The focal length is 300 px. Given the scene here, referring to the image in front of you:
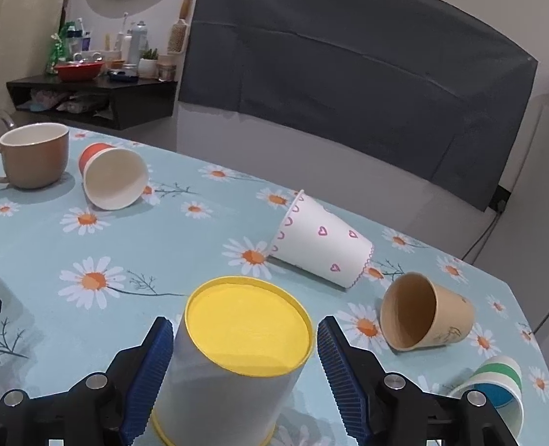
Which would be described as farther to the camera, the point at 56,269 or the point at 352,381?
the point at 56,269

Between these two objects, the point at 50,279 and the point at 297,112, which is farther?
the point at 297,112

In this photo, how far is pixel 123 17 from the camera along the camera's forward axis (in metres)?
0.845

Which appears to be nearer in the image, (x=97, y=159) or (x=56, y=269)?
(x=56, y=269)

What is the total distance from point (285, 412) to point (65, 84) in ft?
3.476

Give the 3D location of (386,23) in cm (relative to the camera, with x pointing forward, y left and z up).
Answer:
(72.3, -35.6, 60.8)

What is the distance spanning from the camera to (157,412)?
0.130 m

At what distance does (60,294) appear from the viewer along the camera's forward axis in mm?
186

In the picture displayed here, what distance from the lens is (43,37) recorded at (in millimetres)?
795

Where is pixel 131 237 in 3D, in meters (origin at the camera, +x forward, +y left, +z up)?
(0.272, 0.140, -0.013)

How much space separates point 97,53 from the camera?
874 mm

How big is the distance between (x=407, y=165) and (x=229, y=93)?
2.045ft

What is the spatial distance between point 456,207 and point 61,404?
109.2cm

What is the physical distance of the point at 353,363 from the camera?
0.083 meters

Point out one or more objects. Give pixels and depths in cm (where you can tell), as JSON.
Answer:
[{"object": "brown cup", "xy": [421, 310], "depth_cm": 26.3}, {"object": "blue-green cup", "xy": [494, 386]}, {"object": "heart-print cup", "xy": [319, 241], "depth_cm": 27.0}]

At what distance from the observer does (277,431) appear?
15.3 cm

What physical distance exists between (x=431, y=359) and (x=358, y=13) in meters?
0.918

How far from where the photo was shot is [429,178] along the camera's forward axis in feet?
2.908
